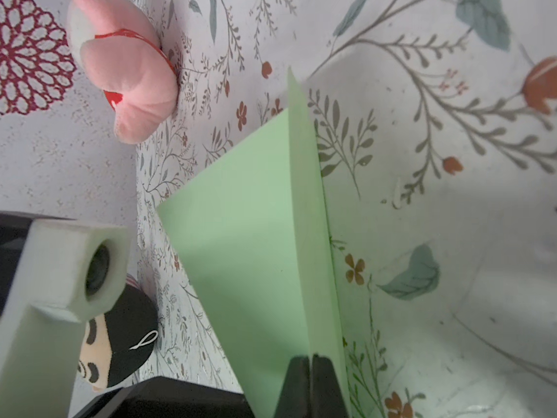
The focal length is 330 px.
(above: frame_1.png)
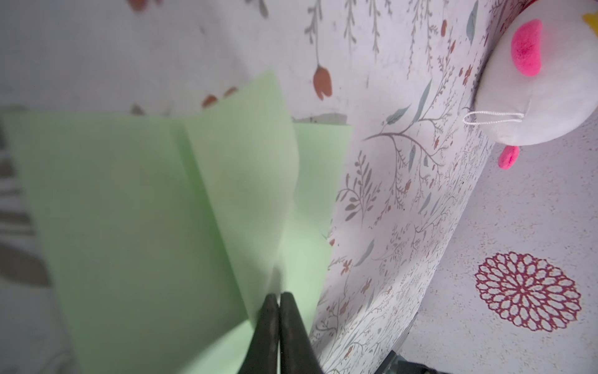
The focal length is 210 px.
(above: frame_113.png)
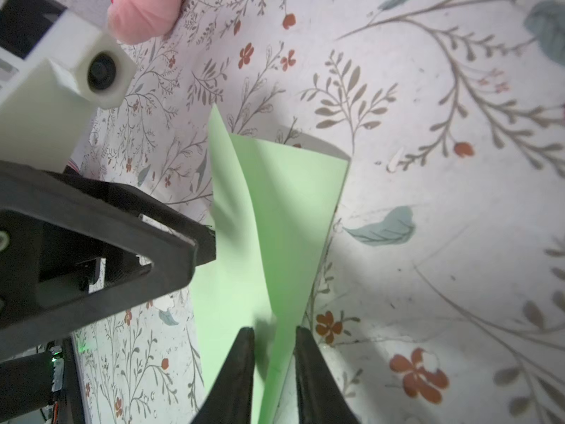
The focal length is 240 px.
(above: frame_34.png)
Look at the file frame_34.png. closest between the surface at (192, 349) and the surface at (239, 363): The surface at (239, 363)
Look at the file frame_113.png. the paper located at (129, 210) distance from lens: 4.9 centimetres
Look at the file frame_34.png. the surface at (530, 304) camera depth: 7.3 centimetres
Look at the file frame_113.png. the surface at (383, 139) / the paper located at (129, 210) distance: 12.4 centimetres
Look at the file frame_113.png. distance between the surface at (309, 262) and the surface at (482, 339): 79.4 centimetres
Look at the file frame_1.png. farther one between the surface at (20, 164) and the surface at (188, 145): The surface at (20, 164)
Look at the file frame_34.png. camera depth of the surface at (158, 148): 24.2 centimetres
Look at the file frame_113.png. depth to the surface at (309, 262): 11.1 centimetres
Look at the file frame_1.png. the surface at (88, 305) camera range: 12.4 centimetres
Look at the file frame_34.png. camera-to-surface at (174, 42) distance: 25.0 centimetres
